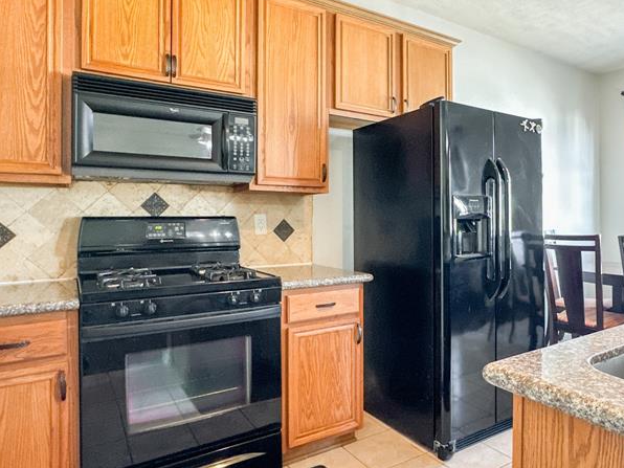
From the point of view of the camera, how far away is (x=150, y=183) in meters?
2.41

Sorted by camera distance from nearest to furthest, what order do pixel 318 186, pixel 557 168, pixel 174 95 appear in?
pixel 174 95 < pixel 318 186 < pixel 557 168

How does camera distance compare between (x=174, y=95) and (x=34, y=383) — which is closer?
(x=34, y=383)

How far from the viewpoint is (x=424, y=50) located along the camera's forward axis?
2846 millimetres

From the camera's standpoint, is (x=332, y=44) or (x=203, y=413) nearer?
(x=203, y=413)

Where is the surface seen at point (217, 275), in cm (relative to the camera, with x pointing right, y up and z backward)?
(-41, -19, -215)

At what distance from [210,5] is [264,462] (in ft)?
7.07

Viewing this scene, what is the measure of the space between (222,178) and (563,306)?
233 cm

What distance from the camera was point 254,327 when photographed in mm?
2081

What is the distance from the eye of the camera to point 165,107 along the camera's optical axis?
2.10 meters

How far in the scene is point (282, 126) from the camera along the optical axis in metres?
2.42

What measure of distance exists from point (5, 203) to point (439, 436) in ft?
7.50

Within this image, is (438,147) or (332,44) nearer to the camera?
(438,147)

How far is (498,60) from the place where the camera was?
12.0 ft

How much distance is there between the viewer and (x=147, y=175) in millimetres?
2152

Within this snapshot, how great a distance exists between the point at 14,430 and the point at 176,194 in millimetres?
1204

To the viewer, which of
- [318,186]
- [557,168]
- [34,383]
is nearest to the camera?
[34,383]

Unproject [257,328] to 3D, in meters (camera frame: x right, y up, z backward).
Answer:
(-0.23, -0.42, -2.09)

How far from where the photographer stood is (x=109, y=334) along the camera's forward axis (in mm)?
1803

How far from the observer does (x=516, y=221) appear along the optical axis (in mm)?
2423

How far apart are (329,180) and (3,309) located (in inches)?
67.4

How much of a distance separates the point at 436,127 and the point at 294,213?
3.37 ft

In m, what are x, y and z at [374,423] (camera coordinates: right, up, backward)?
(0.39, -1.11, -2.68)
